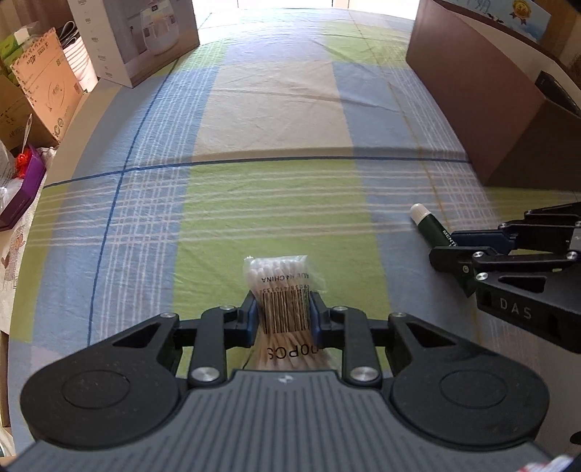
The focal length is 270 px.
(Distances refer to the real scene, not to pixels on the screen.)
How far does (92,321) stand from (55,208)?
0.456 feet

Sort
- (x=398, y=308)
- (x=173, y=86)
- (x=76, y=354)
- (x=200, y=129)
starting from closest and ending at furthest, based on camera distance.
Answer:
(x=76, y=354)
(x=398, y=308)
(x=200, y=129)
(x=173, y=86)

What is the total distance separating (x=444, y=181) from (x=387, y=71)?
0.615 ft

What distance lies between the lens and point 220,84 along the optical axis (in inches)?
11.04

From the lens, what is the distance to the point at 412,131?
0.246 meters

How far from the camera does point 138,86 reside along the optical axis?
0.288 metres

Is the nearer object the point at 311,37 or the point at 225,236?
the point at 225,236

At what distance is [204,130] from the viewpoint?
244 millimetres

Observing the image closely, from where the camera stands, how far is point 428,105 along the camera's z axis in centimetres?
27.0

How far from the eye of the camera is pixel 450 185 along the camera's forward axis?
0.218 meters

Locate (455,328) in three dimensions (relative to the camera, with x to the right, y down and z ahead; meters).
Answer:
(0.123, 0.070, 0.159)

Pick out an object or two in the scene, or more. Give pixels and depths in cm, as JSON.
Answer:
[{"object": "cotton swab packet", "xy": [281, 291], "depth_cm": 14.0}]

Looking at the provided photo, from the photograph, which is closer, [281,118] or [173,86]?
[281,118]

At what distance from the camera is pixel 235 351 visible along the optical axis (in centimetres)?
15.0

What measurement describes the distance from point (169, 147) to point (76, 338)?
190 millimetres

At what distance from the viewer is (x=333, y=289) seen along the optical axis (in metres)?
0.175

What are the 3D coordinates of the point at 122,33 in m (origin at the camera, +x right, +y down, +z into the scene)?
(-0.197, -0.239, 0.216)

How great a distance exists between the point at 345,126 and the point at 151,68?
277 mm
